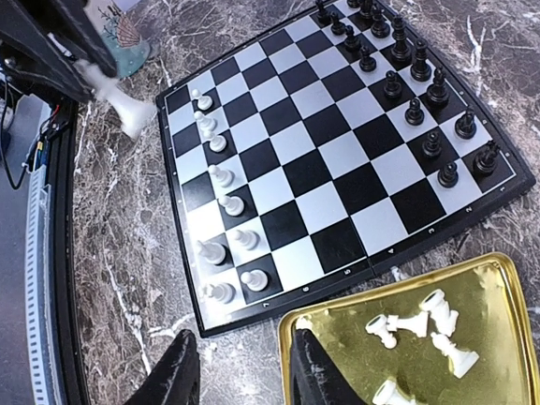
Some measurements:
Query: Where does the chessboard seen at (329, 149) sit relative to the end effector, in its frame, along all three axes?
Result: 67 millimeters to the right, then 3 millimeters up, then 172 millimeters forward.
Query: Check whether the gold tray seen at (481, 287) sits less than 140 millimeters away from the jaw tips. Yes or no?
Result: No.
Query: How far does the white pawn seen at (462, 358) sit to either side of the jaws?
Result: 138 millimeters to the right.
Query: The white pawn seen at (462, 358) relative to the end effector axis, up/down, as seen from the wrist camera?
Result: 77 millimeters down.
Query: The white pawn seen at (462, 358) — how far ahead of the fingertips along the approach axis?
Result: 24 millimeters.
